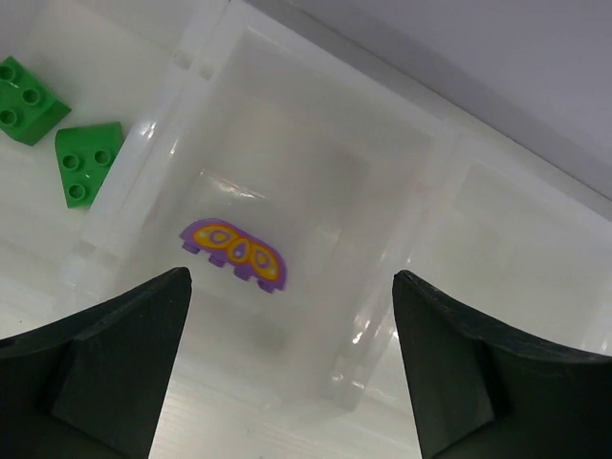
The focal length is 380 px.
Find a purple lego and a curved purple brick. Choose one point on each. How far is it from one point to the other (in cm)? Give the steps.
Purple lego: at (228, 244), depth ≈ 20.1 cm
Curved purple brick: at (243, 272), depth ≈ 20.5 cm
Offset in the image plane ≈ 1.7 cm
Depth offset = 20.5 − 20.1 = 0.4 cm
Distance = √(offset in the image plane² + depth offset²) = √(1.7² + 0.4²) = 1.7 cm
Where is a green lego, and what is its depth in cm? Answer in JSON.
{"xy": [31, 110], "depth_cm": 20.2}
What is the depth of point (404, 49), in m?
0.230
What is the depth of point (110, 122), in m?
0.221
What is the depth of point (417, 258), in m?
0.175
